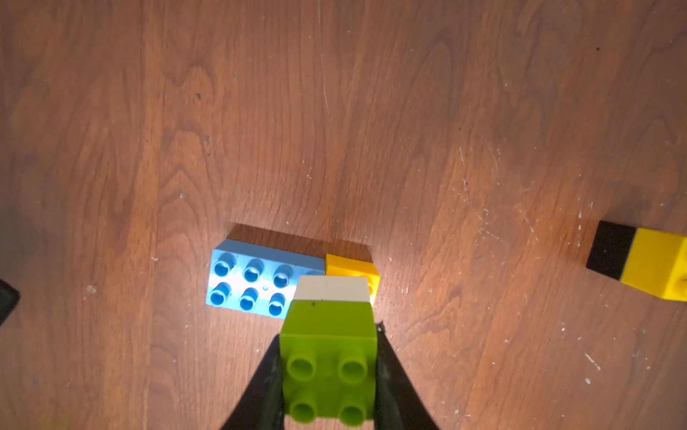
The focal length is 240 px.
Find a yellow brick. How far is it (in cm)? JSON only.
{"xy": [342, 266], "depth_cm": 14.2}
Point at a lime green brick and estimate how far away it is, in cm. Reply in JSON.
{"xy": [327, 338], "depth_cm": 7.8}
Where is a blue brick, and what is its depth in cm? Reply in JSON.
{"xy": [256, 273], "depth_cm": 13.4}
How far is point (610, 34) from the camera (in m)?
0.144
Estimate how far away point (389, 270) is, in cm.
15.9
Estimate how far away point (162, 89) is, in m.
0.133
